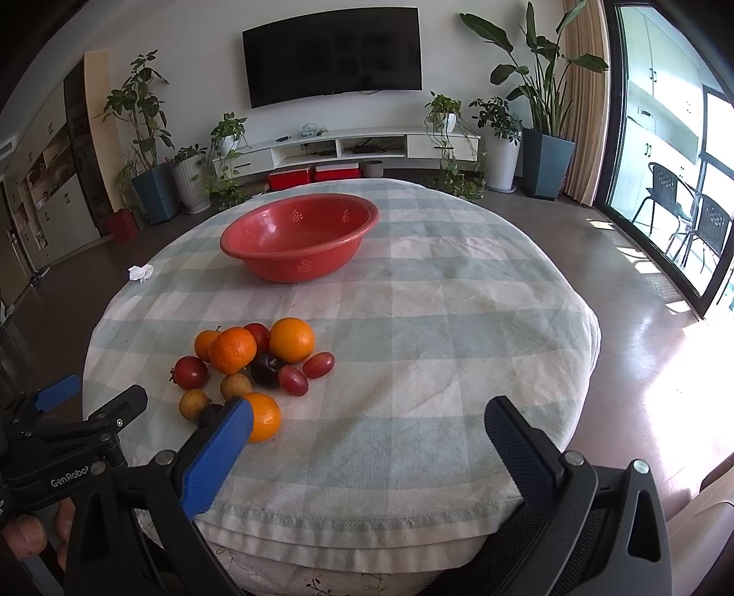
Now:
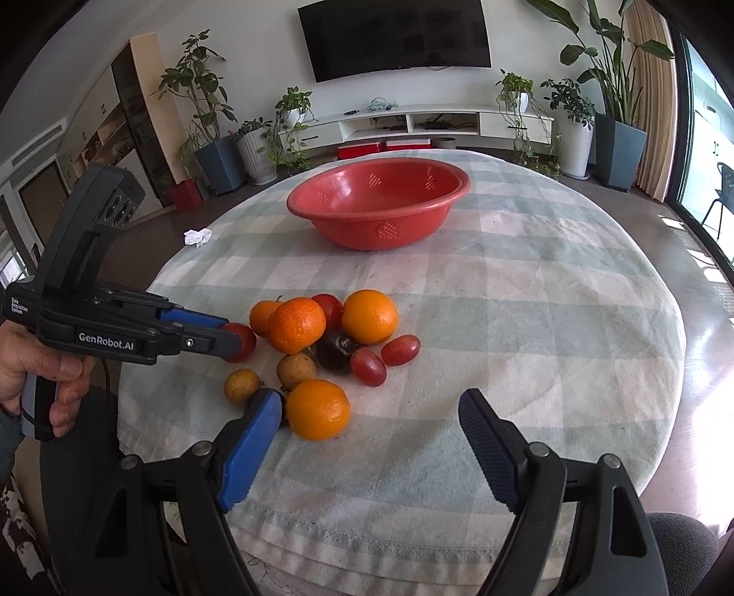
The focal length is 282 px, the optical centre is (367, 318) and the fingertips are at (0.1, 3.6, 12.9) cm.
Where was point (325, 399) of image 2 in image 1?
[258, 406]
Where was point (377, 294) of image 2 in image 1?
[297, 321]
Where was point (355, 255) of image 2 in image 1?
[279, 287]
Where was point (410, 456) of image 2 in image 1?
[332, 447]
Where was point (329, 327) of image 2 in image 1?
[259, 350]
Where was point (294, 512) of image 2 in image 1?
[246, 502]
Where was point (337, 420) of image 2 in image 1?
[270, 423]
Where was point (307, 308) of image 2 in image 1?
[240, 336]
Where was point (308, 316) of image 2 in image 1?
[241, 342]
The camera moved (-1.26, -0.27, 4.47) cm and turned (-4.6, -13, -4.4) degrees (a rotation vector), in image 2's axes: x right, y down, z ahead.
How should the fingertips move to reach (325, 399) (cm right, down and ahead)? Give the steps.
Match in image 1: (258, 406)
Lens distortion: too large to triangulate
Depth by eye ~ 14.7 cm
Right of the camera ~ -2.3 cm
Down from the camera ~ 4.4 cm
From the fingertips = (right, down, depth) - fingertips = (-2.3, 4.4, 14.7) - (0.1, 3.6, 12.9) = (-2.4, 0.8, 1.8) cm
Would closing now pinch that exact spot? no
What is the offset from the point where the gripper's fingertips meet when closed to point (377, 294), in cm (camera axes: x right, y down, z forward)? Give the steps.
Match in image 1: (297, 321)
Lens distortion: too large to triangulate
Depth by eye ~ 19.3 cm
Right of the camera = (x - centre x) * depth / focal length = (377 - 367) * 19.3 / 282 = 0.7 cm
Down from the camera = (y - centre y) * depth / focal length = (294 - 318) * 19.3 / 282 = -1.6 cm
From the fingertips = (right, down, depth) - fingertips = (0.7, -1.6, 19.3) - (0.1, 3.6, 12.9) = (0.6, -5.2, 6.4) cm
Would closing now pinch that exact spot? no
